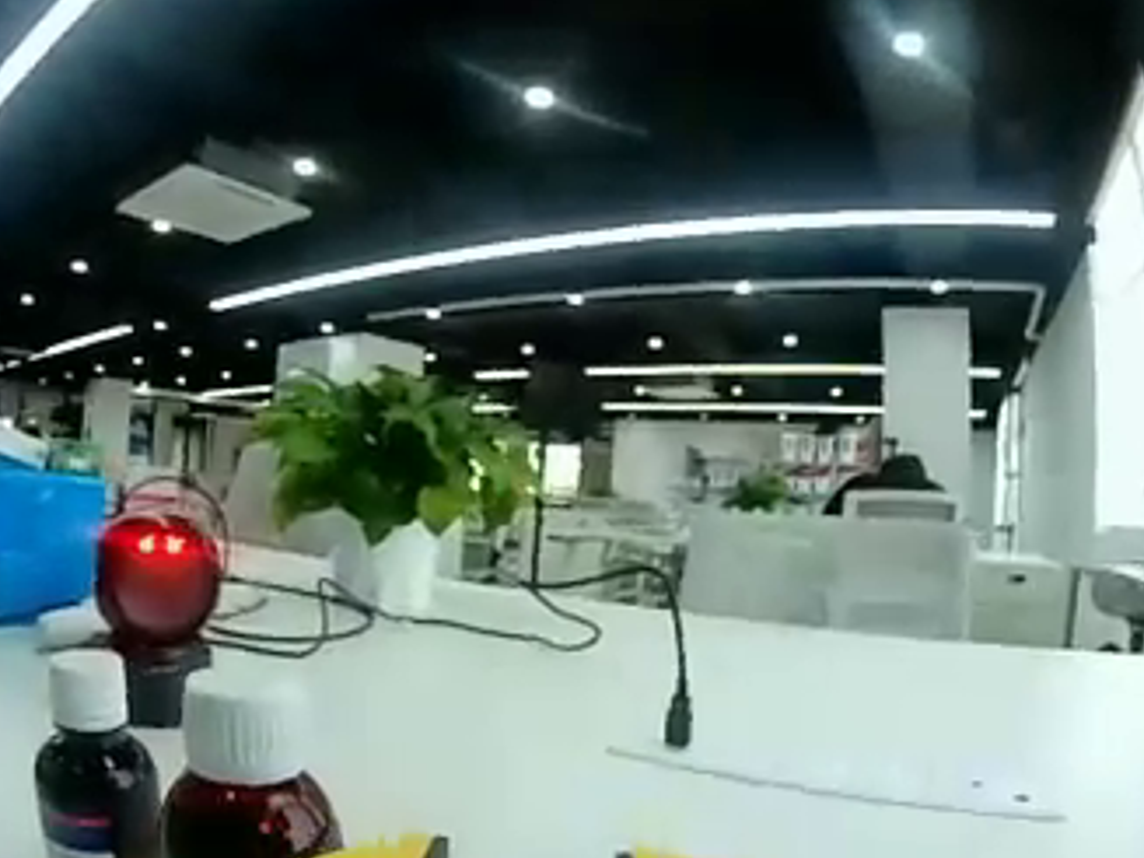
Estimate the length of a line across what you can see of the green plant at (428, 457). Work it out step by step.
Real span ≈ 30.8 cm
Edges: (281, 457), (526, 457)
Span in pixels = 526 - 281 = 245 px
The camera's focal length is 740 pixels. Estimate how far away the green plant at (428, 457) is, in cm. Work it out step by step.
Distance = focal length × real span / span in pixels = 740 × 30.8 / 245 = 93.0 cm
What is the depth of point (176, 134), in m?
3.264
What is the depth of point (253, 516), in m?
1.920
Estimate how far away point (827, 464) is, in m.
4.808
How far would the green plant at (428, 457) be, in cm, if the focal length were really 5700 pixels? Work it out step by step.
Distance = focal length × real span / span in pixels = 5700 × 30.8 / 245 = 716.6 cm
